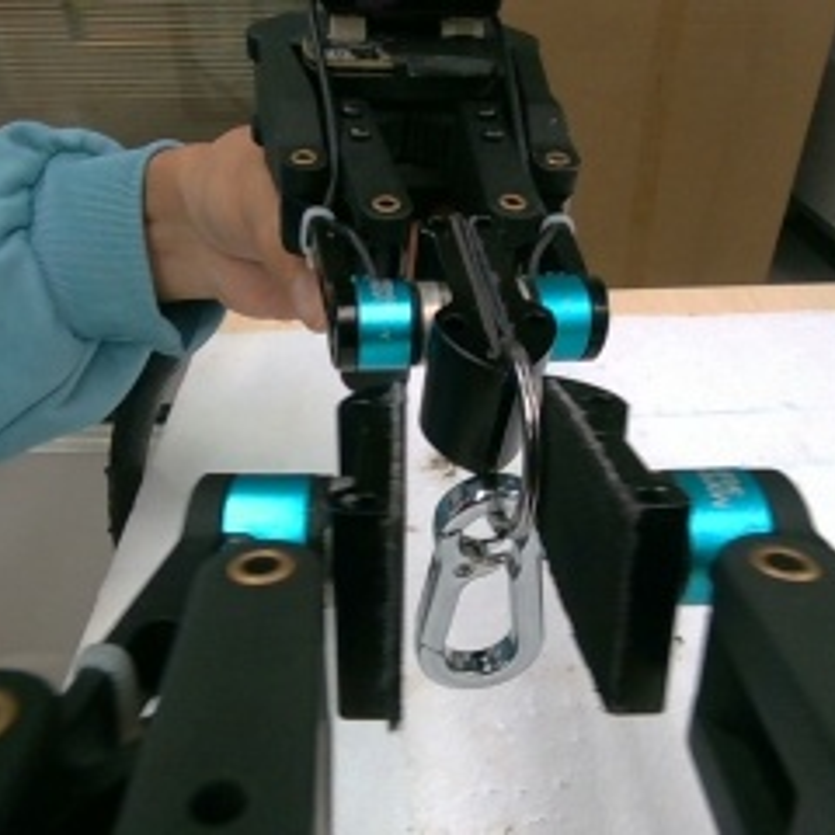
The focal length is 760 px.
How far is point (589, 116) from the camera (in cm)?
180.7
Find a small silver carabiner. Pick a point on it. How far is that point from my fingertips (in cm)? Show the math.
Where the fingertips would meet: pixel (456, 474), depth ≈ 11.2 cm
Small silver carabiner: pixel (506, 547), depth ≈ 11.8 cm
Ahead = object depth - fingertip depth = 11.8 - 11.2 = 0.6 cm
Right of the fingertips ≈ 0.8 cm
Down from the fingertips ≈ 1.2 cm
Straight-line distance = sqrt(ahead^2 + right^2 + down^2) = sqrt(0.6^2 + 0.8^2 + 1.2^2) = 1.6 cm
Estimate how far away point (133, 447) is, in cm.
42.5
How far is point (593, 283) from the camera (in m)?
0.150
